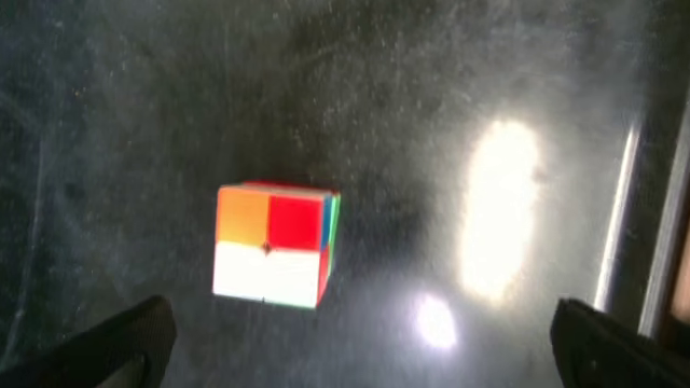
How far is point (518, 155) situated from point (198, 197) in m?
0.187

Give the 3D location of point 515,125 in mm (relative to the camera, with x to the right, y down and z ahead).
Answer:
(94, -39, 191)

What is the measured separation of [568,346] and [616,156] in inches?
5.79

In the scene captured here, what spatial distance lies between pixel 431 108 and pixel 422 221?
64 mm

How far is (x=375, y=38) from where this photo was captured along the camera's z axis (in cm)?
19.6

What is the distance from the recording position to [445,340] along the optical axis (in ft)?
0.674

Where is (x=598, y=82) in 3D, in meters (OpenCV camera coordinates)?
(0.135, -0.061, 0.185)

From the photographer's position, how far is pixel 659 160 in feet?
0.604

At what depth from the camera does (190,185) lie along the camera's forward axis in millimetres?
216

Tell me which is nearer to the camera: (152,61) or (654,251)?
(654,251)

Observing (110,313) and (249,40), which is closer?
(249,40)

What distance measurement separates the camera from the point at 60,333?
0.775 ft

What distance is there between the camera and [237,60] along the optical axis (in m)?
0.206

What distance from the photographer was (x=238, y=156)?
8.29 inches

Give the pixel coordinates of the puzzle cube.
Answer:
(276,245)

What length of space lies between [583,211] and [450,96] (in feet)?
0.315

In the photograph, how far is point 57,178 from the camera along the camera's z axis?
22.6 centimetres

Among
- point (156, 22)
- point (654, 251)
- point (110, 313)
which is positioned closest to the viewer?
point (654, 251)
